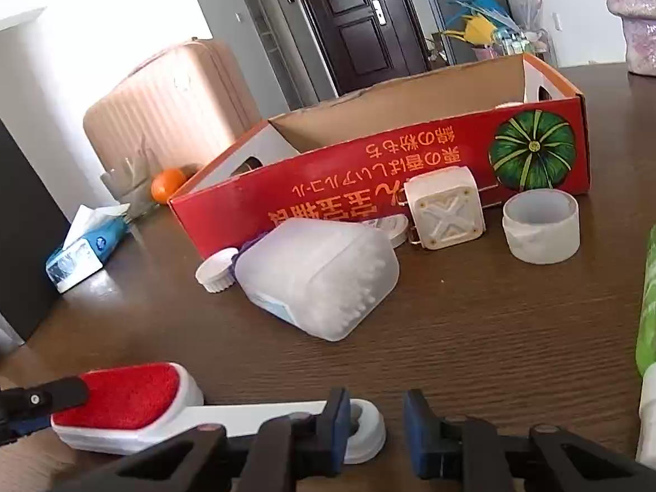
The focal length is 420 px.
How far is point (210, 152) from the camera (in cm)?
63.3
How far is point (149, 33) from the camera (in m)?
2.18
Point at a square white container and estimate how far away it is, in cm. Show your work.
Position in the image: (446, 215)
Edges: (435, 171), (456, 244)
Apparent span = √((456 - 435)² + (244 - 171)²) = 76 px
Real span ≈ 4.8 cm
Depth = focal length · real span / apparent span = 420 · 4.8 / 76 = 26.5 cm
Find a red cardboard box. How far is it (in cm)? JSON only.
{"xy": [387, 168], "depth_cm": 26.9}
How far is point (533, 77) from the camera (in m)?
0.35
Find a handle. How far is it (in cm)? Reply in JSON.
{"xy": [365, 430], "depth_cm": 15.3}
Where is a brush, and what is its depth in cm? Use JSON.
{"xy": [125, 396], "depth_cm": 19.6}
